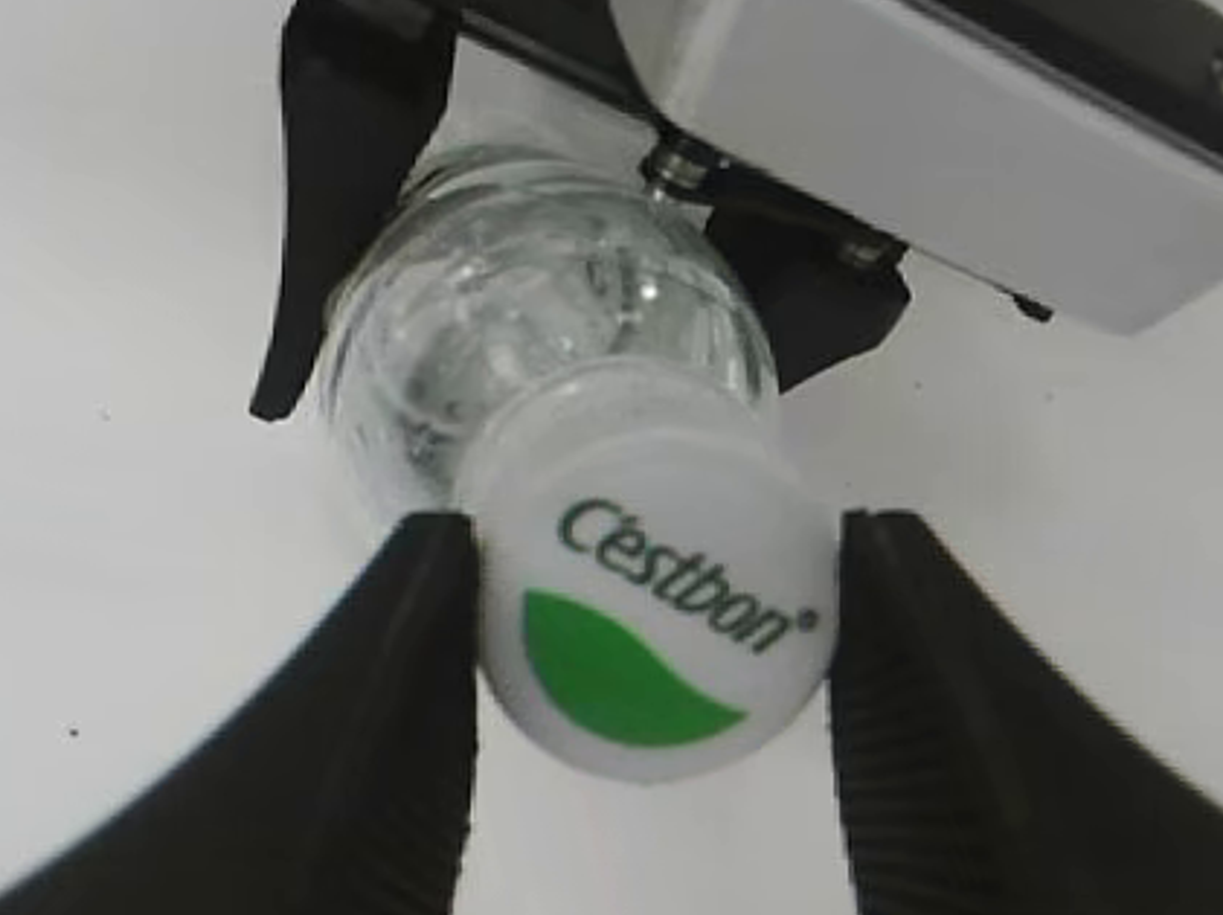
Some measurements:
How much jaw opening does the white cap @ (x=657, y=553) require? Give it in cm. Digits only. 2.8
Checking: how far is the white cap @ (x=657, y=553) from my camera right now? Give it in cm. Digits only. 11.1
